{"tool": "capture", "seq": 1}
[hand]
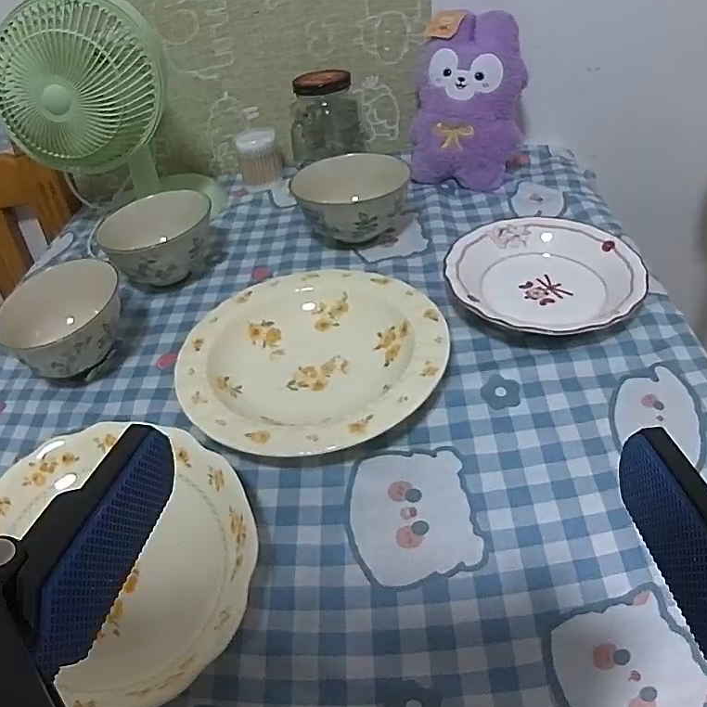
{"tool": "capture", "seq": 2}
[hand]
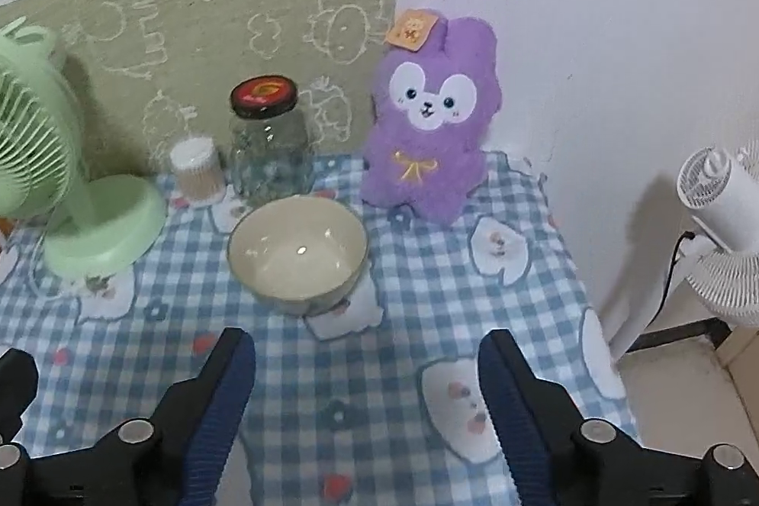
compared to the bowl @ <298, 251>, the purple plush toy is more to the right in this shot.
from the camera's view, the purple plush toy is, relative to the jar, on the right.
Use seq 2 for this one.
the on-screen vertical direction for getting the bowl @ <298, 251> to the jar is up
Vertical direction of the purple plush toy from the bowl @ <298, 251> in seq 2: up
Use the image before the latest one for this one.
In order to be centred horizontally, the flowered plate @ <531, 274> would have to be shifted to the left.
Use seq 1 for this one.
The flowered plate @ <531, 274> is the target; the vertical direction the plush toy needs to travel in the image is down.
